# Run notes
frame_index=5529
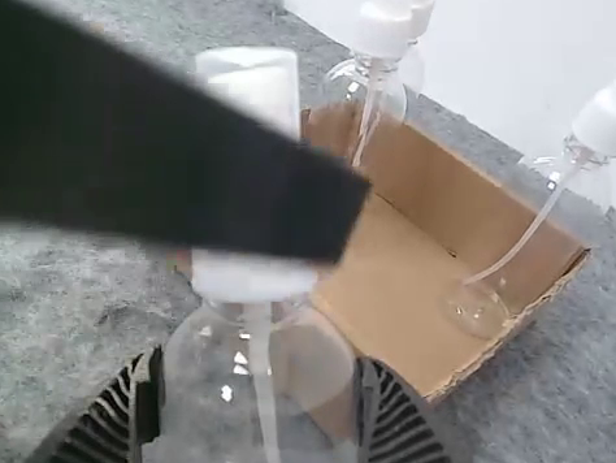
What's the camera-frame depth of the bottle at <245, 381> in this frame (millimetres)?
~115 mm
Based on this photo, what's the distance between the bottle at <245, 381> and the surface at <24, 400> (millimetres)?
~182 mm
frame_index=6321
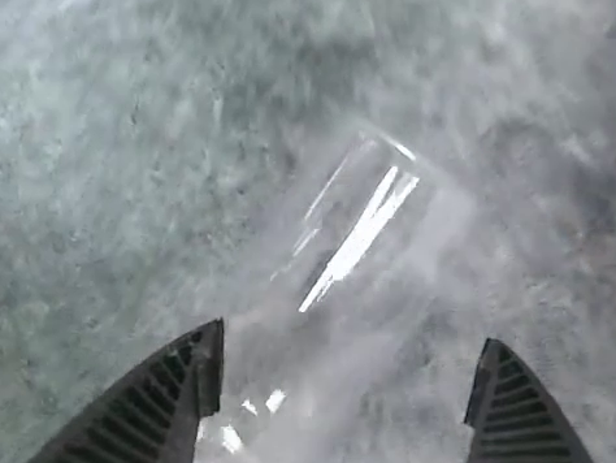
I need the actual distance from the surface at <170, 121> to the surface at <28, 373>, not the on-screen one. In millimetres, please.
~80 mm
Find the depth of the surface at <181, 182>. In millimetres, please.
~147 mm
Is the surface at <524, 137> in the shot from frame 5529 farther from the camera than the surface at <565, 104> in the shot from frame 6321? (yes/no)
yes
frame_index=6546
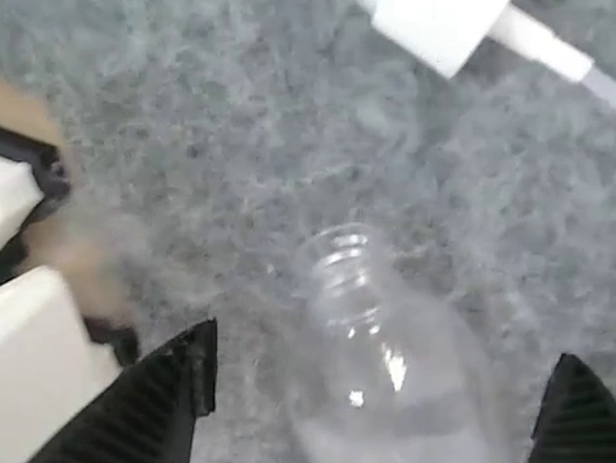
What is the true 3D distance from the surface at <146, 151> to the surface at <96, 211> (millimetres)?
~24 mm
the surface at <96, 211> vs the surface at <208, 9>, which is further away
the surface at <96, 211>
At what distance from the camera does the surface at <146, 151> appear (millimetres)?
~144 mm
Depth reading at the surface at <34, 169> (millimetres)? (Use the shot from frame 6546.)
~145 mm
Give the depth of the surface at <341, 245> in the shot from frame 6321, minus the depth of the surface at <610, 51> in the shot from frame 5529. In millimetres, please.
-335 mm
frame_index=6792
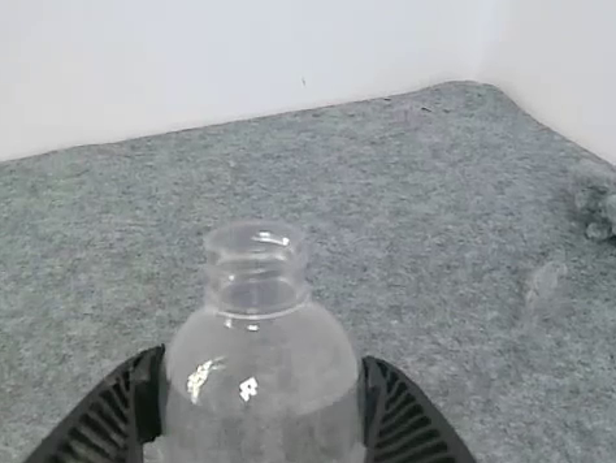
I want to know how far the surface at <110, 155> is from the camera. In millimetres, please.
~430 mm
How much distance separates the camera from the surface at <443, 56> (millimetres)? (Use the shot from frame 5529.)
~588 mm
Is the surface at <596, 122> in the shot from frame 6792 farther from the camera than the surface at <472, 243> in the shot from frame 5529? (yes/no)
yes
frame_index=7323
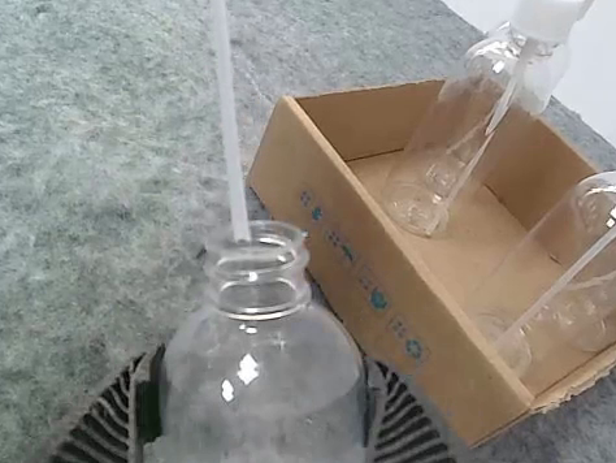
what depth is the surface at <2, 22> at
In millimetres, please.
~268 mm
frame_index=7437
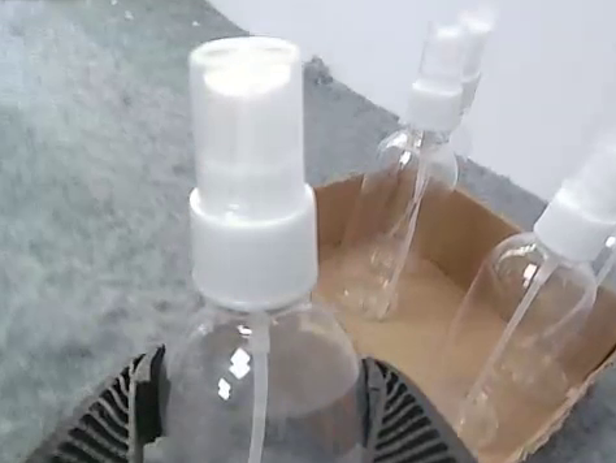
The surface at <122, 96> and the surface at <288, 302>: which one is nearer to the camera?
the surface at <288, 302>
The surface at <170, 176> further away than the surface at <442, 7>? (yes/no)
no
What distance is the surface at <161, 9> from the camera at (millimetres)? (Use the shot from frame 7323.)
~315 mm
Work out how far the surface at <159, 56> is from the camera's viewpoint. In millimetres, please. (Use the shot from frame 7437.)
~579 mm
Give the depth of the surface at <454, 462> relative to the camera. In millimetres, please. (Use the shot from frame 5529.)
~92 mm
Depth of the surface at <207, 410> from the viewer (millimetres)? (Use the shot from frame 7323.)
~106 mm
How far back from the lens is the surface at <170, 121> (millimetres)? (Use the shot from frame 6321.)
~143 mm
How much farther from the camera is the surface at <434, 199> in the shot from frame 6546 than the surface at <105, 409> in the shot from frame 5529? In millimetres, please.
26 mm
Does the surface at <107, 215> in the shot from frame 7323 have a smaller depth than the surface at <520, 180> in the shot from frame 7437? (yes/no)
yes
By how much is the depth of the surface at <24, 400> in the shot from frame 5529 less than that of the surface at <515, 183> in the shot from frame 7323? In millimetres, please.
102 mm
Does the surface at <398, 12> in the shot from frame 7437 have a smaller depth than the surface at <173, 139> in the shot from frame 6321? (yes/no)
no
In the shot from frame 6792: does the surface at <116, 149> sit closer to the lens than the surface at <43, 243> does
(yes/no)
no
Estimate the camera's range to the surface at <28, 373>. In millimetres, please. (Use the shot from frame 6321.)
~157 mm
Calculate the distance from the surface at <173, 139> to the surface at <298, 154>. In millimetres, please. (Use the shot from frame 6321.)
~31 mm
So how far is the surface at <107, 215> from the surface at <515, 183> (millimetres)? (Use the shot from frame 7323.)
~238 mm
